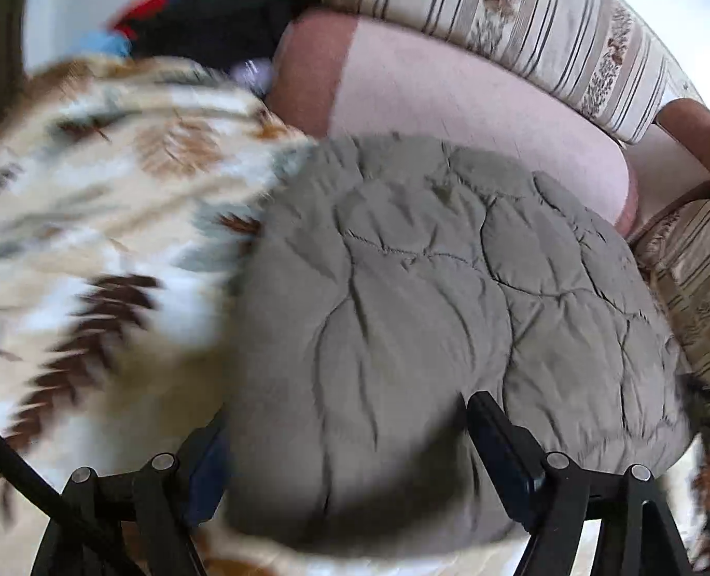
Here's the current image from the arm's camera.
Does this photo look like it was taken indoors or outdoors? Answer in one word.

Indoors

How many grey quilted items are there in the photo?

There is one grey quilted item.

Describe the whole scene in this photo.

A puffy grey quilted item, like a cushion or folded padded cover, lies on a cream fabric printed with brown leaves. Behind it are a pink padded shape like part of a sofa and some striped, floral-patterned fabric. Two dark gripper fingers reach in from the bottom of the view.

Please tell me whether the surface at column 204, row 488 or the point @ column 467, row 98 is farther from the camera.

the point @ column 467, row 98

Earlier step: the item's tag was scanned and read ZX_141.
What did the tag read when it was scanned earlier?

The tag read ZX_141.

